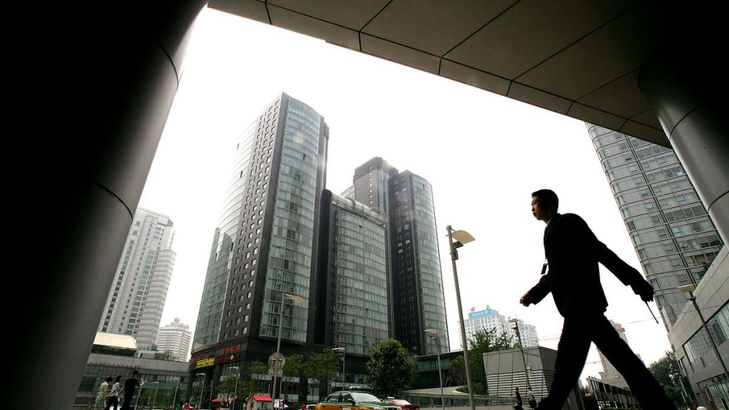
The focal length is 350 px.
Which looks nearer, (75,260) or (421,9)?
(75,260)

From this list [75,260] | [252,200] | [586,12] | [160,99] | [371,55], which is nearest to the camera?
[75,260]

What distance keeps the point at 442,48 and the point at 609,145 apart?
76.5 metres

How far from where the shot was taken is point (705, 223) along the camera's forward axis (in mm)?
52000

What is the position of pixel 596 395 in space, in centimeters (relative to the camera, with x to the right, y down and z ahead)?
(1396, 1144, 2088)

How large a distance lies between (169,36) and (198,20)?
2.39 feet

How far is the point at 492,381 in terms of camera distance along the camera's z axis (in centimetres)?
2159

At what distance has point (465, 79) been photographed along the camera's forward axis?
5.34m

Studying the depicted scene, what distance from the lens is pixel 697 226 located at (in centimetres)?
5291

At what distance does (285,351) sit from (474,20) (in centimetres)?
6646

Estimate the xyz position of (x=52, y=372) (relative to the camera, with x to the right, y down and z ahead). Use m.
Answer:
(-1.61, 0.87, 1.80)

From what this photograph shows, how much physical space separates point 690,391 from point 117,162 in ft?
278

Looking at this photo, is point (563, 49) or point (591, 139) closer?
point (563, 49)

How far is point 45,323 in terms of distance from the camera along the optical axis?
1.74 metres

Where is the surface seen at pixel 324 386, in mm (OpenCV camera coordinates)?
(-6911, 31129, 59719)

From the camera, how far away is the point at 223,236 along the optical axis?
252 feet

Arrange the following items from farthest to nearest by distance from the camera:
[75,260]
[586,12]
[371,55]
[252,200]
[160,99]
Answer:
[252,200] > [371,55] > [586,12] > [160,99] > [75,260]

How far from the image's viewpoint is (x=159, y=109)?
270 cm

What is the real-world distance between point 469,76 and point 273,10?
9.56 feet

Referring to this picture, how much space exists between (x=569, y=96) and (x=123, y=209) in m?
5.91

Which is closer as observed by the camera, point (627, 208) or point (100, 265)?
point (100, 265)

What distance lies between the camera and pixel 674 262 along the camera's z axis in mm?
53938

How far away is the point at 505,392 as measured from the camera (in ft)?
67.7
